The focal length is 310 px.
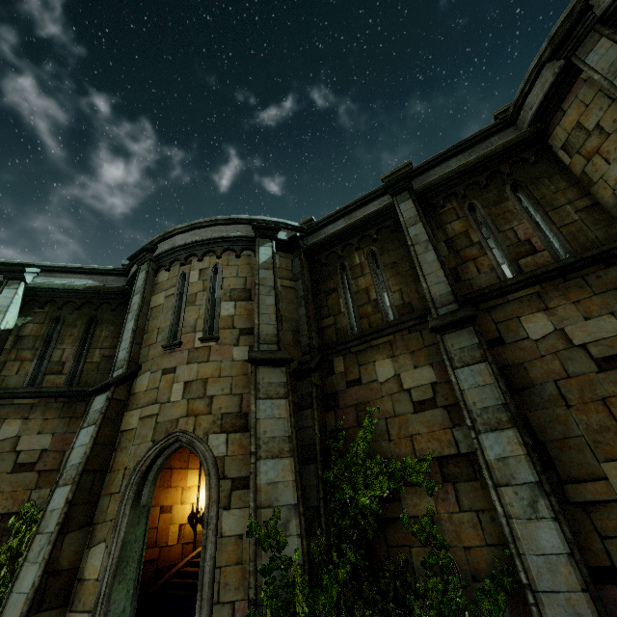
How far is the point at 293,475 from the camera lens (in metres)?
5.73

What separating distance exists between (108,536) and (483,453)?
6.95 meters

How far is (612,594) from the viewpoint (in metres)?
3.89

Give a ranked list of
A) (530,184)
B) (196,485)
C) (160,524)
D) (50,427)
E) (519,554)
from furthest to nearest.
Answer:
(196,485), (160,524), (50,427), (530,184), (519,554)

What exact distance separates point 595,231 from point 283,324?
7.02 metres

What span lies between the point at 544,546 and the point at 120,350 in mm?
9588

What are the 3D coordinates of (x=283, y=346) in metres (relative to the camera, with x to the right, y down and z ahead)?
(-0.64, 0.99, 8.03)

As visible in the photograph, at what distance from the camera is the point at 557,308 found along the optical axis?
5.79 metres

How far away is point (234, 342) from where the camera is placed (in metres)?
7.91

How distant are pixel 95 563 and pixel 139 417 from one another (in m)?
2.62

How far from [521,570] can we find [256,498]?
12.9ft

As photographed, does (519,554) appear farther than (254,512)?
No

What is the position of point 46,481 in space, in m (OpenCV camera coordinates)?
(-6.47, 4.28, 7.63)

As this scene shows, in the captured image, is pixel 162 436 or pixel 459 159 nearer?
pixel 162 436

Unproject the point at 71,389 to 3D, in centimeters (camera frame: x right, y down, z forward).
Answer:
(-681, 235, 888)

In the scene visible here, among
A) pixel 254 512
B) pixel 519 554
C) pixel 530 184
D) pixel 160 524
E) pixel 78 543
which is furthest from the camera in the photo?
pixel 160 524

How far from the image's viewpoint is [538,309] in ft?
19.5

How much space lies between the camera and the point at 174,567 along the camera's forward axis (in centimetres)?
1145

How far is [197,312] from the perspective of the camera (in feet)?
27.6

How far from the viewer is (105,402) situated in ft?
23.4

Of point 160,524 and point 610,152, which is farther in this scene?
point 160,524

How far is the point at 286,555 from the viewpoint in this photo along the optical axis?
4.91m

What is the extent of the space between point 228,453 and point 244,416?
0.79 m
